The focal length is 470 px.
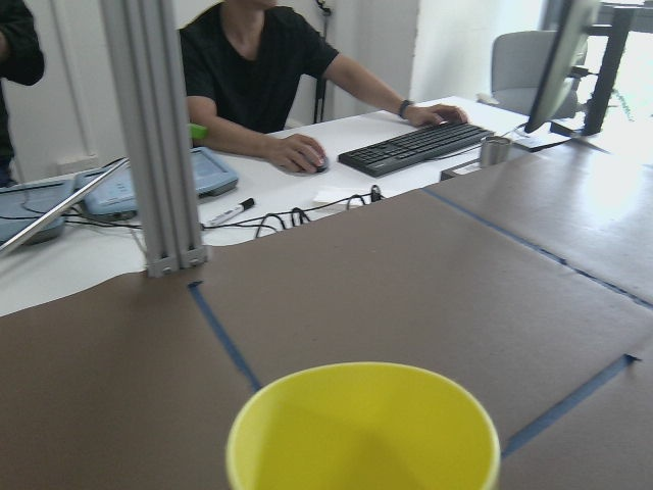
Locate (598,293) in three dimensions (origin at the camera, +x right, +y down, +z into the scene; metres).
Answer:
(0.301, 0.051, 0.526)

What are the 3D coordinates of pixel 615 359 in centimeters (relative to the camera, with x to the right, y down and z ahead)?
(26.8, 10.4, 43.9)

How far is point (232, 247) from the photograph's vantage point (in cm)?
61.9

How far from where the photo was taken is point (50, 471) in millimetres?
349

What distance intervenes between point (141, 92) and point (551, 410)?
468mm

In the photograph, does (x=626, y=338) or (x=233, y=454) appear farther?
(x=626, y=338)

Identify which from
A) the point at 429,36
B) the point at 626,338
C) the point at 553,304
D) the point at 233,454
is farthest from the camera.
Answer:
the point at 429,36

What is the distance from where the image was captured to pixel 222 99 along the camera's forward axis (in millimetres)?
1258

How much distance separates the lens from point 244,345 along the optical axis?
46.2 centimetres

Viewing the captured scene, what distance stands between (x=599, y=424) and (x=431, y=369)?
138mm

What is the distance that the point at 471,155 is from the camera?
114.9 cm

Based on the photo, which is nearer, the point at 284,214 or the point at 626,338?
the point at 626,338

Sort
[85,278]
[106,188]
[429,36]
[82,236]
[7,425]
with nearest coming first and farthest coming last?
[7,425], [85,278], [82,236], [106,188], [429,36]

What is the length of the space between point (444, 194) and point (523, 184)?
0.473 feet

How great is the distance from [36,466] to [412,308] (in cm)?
35.9

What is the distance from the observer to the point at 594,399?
400 millimetres

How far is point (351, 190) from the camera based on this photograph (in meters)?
0.979

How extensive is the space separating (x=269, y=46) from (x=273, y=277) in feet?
2.966

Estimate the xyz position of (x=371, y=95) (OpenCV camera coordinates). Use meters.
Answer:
(0.130, -0.440, 1.373)

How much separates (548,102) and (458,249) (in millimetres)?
489

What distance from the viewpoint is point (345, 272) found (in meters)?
0.569

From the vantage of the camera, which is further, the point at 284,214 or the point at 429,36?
the point at 429,36

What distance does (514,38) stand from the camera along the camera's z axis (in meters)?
2.085
